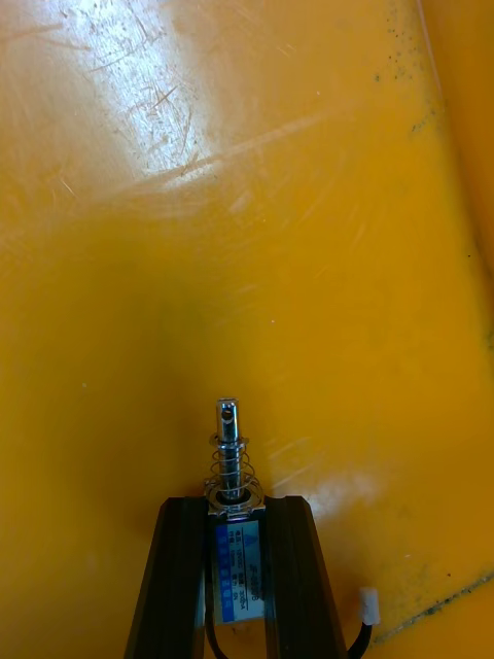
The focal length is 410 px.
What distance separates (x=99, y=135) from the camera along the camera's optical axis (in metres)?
0.087

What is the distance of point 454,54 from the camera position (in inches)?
3.75

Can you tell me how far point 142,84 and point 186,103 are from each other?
1.0 centimetres

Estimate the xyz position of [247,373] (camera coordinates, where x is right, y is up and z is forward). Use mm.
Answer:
(3, -14, 104)

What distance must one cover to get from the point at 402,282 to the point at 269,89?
6.0cm

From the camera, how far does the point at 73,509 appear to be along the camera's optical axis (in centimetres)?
10.0

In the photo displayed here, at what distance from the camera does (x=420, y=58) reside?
0.327ft

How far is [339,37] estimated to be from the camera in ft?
0.312

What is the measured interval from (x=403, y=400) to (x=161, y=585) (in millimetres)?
79

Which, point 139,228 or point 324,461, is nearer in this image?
point 139,228

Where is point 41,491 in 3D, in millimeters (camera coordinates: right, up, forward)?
(-47, -42, 97)

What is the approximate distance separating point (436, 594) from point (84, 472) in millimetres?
119

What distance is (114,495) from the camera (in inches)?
3.99

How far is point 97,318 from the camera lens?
0.094 metres

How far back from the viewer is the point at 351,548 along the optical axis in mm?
120

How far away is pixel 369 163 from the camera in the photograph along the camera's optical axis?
102 millimetres

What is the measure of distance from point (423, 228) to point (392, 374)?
0.041 m

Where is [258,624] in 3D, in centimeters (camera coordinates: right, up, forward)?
(0.6, -8.9, 11.7)

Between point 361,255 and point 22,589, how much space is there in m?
0.121

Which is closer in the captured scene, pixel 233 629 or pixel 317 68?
pixel 317 68
